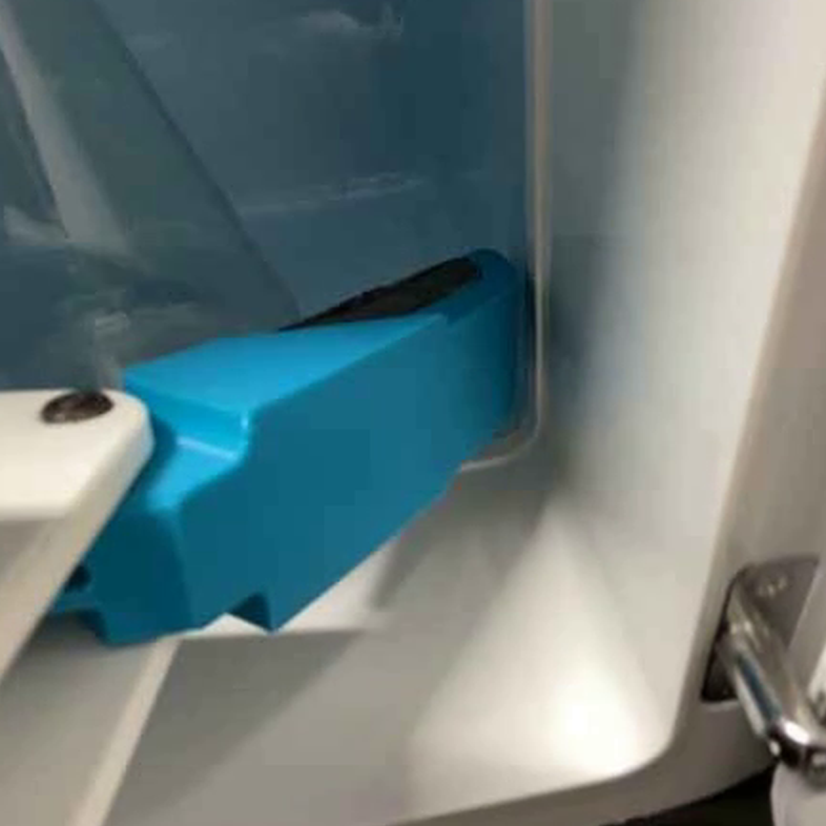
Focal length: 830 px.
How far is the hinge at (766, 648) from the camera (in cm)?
11.4
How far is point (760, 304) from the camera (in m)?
0.086
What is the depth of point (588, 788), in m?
0.140
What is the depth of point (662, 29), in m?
0.100
